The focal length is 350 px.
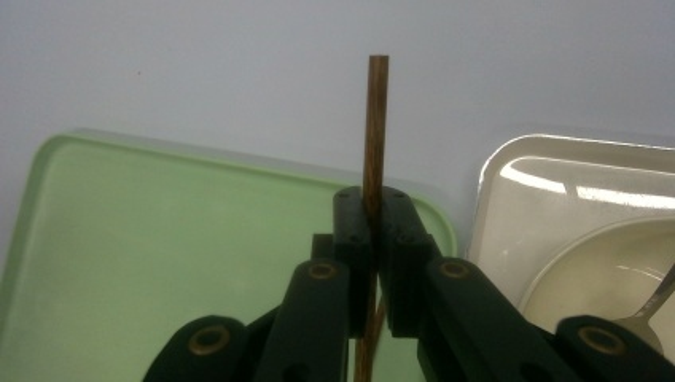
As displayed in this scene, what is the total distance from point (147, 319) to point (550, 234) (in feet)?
0.98

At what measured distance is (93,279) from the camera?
30.1cm

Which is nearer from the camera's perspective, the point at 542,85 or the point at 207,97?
the point at 542,85

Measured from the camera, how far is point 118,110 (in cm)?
31.2

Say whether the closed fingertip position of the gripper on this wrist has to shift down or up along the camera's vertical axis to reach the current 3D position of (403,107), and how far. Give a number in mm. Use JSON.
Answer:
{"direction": "up", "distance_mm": 63}

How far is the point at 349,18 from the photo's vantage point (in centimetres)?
25.3

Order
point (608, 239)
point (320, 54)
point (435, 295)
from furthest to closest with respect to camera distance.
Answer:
point (320, 54)
point (608, 239)
point (435, 295)

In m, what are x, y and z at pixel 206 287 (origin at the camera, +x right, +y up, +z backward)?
(-0.099, -0.073, -0.263)

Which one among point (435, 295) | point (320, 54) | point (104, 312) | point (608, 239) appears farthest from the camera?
point (104, 312)

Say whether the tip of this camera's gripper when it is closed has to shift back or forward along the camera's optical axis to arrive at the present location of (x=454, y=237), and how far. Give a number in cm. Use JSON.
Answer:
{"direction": "forward", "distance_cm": 9.7}

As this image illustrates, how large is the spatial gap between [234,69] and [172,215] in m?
0.13

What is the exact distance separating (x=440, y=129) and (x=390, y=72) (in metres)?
0.05

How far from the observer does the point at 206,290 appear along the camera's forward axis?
0.862ft

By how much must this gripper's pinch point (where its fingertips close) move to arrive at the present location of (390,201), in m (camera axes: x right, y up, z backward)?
(0.006, 0.004, 0.016)

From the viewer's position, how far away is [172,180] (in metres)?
0.28

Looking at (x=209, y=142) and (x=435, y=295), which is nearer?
(x=435, y=295)

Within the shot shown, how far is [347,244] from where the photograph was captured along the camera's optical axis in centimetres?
7.7

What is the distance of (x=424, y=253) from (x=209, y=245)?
0.739ft

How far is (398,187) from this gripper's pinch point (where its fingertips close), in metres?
0.12

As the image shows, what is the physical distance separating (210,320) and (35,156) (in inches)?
14.61

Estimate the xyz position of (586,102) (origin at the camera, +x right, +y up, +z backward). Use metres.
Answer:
(0.147, 0.052, -0.202)

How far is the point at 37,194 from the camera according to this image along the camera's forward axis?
323mm

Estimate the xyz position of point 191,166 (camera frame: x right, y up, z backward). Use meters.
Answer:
(-0.117, 0.020, -0.278)

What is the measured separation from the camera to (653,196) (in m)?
0.19

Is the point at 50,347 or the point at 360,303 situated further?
the point at 50,347

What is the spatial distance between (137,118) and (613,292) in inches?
14.47

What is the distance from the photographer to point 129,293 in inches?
11.29
